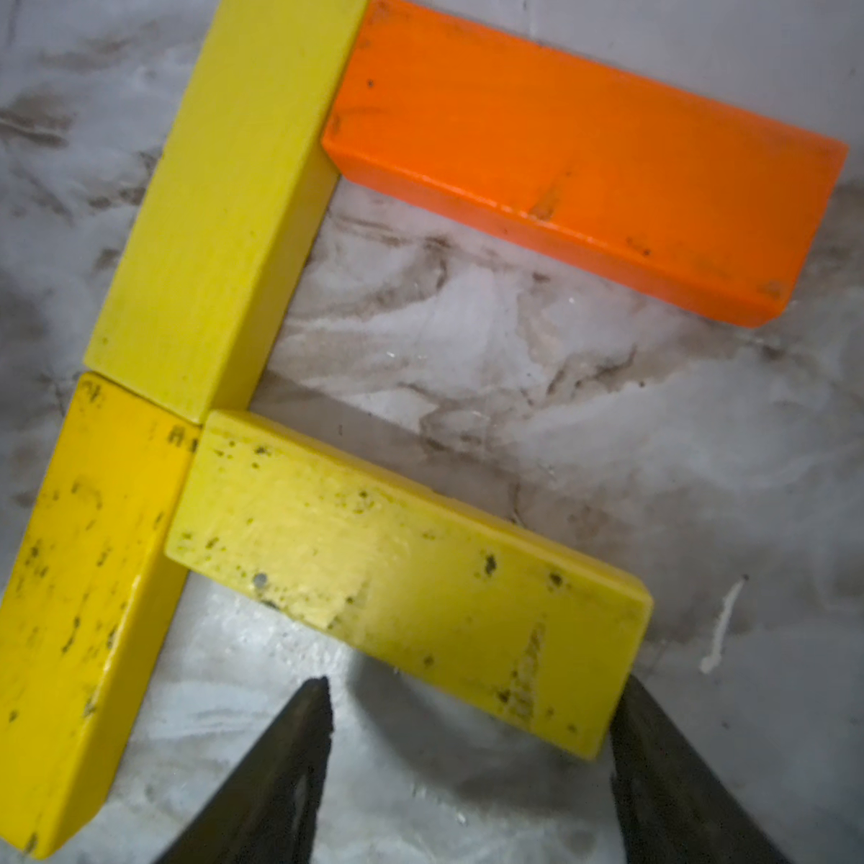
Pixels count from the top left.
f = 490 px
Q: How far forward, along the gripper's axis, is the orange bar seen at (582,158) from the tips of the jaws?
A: Around 3.5 cm.
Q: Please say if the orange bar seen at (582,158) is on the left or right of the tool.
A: Right.
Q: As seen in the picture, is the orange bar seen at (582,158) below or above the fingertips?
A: Above.
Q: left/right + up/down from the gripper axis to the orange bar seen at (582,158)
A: 1.9 cm to the right / 9.0 cm up.
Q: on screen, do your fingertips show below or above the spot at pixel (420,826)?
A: Above.
